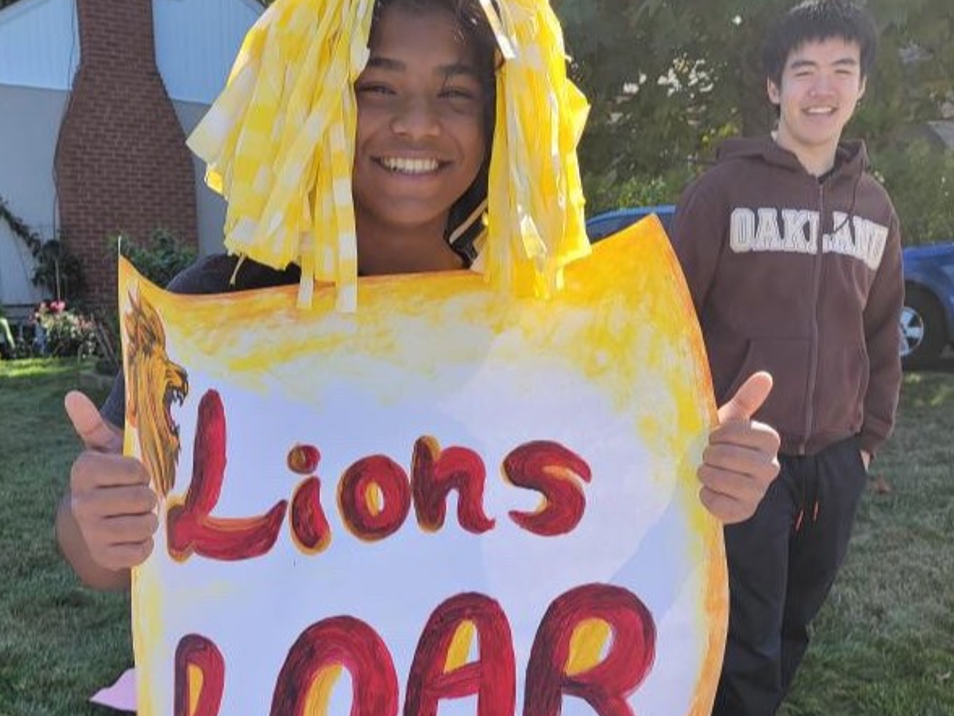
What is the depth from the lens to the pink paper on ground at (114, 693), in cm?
297.1
